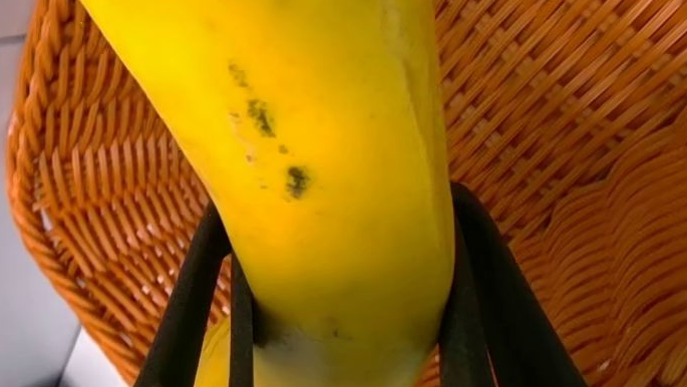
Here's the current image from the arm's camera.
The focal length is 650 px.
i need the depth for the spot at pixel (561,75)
0.193 m

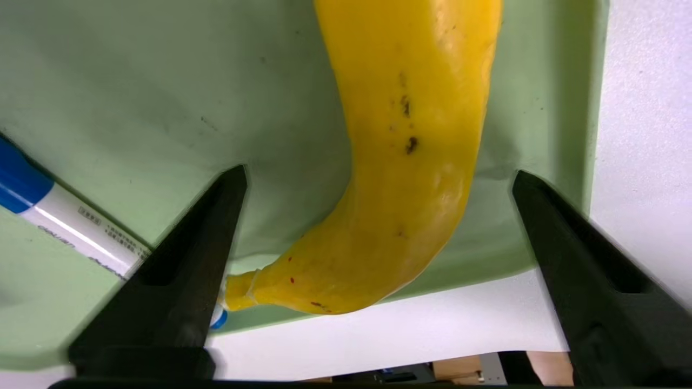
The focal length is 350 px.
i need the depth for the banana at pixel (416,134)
0.070 m

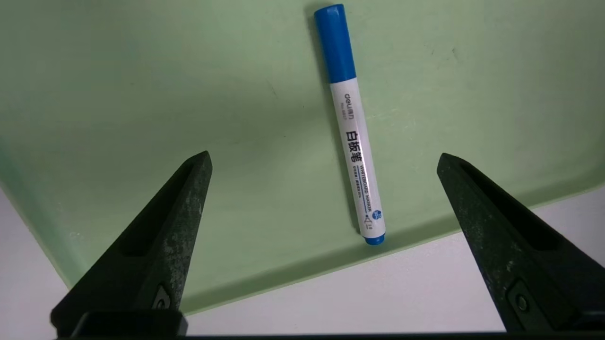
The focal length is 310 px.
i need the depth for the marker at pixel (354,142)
0.177 m

